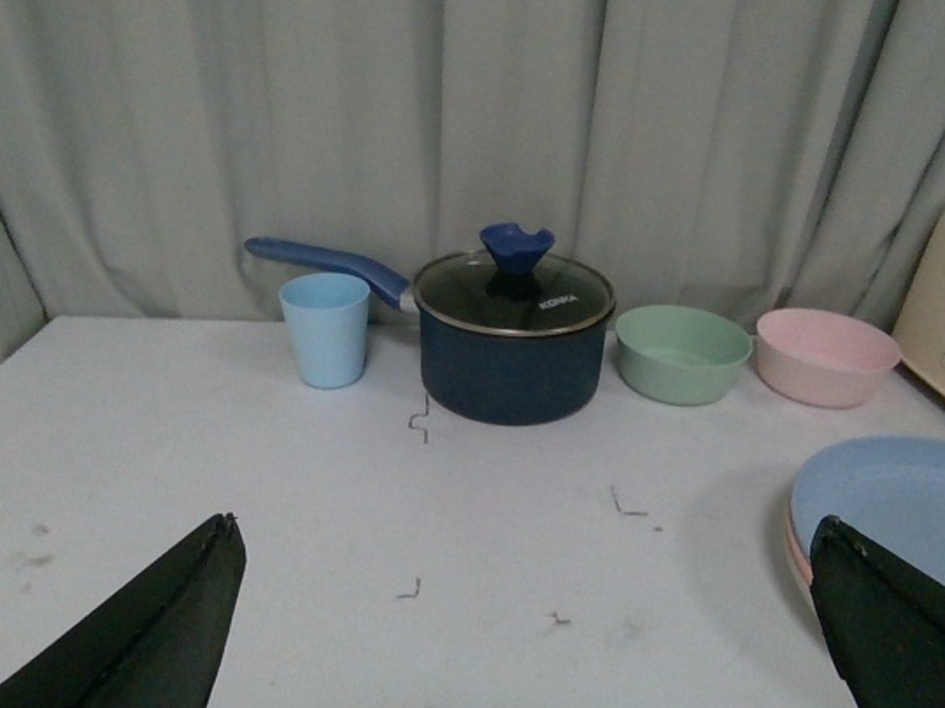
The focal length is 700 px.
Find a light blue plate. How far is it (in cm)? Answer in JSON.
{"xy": [926, 496], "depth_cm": 48.6}
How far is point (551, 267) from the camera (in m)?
0.610
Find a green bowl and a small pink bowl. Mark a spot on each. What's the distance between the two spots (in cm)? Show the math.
Green bowl: pixel (688, 372), depth: about 58.5 cm
Small pink bowl: pixel (828, 372), depth: about 58.6 cm
Offset across the image: about 11.9 cm
Depth offset = 58.6 - 58.5 = 0.1 cm
Straight-line distance = sqrt(offset across the image^2 + depth offset^2) = sqrt(11.9^2 + 0.1^2) = 11.9 cm
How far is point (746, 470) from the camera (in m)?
0.532
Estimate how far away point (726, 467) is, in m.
0.536
